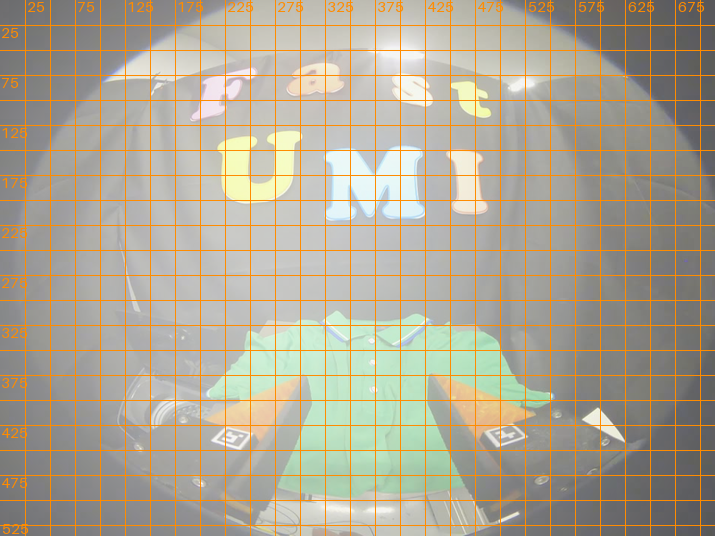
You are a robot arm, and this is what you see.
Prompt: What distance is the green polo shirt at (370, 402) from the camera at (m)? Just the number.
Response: 0.217

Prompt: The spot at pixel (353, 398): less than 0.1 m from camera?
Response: no

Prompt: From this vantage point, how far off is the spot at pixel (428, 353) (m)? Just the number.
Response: 0.302

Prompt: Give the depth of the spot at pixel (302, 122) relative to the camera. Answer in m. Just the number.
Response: 0.737

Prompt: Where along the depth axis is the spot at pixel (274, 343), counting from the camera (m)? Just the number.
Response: 0.317

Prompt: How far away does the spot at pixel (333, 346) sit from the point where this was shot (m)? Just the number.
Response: 0.319

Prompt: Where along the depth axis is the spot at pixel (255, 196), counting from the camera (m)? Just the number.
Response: 0.802

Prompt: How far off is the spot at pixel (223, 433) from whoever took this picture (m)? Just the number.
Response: 0.061

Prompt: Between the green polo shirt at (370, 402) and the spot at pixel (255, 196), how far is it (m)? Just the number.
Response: 0.838

